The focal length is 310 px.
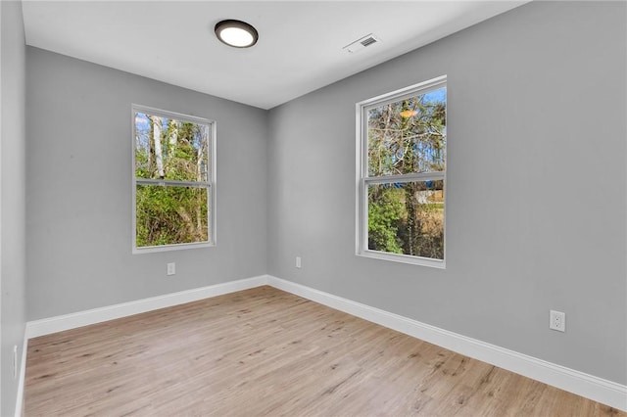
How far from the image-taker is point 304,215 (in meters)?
3.86

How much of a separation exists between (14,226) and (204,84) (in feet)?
7.83

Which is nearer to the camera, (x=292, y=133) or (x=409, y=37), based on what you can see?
(x=409, y=37)

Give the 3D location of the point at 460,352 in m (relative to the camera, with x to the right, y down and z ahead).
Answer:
(1.15, 1.13, 2.39)

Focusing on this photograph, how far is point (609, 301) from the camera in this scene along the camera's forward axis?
1797 millimetres

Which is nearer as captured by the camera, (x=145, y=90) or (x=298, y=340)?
(x=298, y=340)

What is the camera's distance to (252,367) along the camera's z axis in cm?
219

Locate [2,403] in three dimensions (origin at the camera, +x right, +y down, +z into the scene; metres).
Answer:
(-1.20, 0.76, 1.18)

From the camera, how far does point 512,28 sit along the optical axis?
216cm

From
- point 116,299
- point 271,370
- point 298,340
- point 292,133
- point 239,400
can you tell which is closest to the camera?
point 239,400

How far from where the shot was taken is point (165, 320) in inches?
121

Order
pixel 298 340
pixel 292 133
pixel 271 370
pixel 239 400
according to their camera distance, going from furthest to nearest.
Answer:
1. pixel 292 133
2. pixel 298 340
3. pixel 271 370
4. pixel 239 400

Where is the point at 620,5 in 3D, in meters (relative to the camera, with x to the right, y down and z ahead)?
(1.77, -1.17, 1.76)

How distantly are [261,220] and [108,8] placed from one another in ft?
9.27

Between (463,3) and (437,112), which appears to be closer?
(463,3)

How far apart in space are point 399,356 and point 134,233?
2840 mm

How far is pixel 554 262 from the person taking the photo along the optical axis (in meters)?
1.99

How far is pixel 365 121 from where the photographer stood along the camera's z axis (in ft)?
10.6

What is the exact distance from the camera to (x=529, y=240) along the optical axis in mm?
2086

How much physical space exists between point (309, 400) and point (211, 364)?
824 millimetres

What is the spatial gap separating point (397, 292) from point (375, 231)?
64cm

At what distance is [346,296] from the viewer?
333 cm

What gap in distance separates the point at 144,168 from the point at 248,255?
1.69 metres
